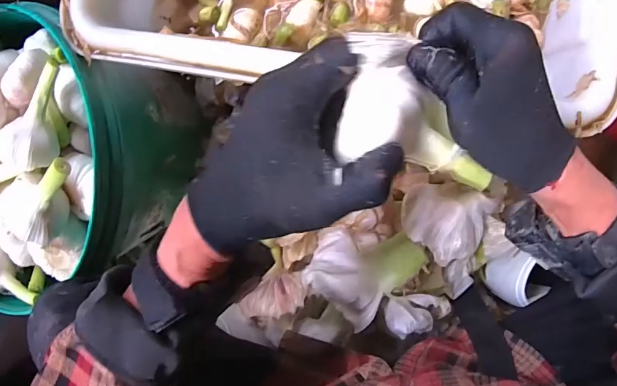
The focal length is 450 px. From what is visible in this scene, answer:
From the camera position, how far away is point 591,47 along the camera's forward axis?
1.013 feet

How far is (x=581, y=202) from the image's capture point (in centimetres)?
22.1

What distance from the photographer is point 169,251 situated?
237 mm

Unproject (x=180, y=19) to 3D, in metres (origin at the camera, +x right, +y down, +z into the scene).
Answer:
(-0.142, -0.181, 0.444)

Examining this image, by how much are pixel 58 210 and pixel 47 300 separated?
80 millimetres

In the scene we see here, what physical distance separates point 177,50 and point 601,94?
0.341 meters

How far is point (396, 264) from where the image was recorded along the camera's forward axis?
16.82 inches

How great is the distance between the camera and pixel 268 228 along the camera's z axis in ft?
0.728

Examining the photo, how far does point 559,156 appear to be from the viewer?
0.215m

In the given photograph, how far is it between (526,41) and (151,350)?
10.40 inches

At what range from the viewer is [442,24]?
9.17 inches

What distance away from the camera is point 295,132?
21.5cm

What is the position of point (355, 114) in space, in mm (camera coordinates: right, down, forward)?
(24, -41, 232)

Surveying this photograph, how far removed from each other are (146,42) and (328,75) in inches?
7.69

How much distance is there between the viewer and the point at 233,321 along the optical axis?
485mm

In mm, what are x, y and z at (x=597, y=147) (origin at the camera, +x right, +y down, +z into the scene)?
(457, -62, 604)
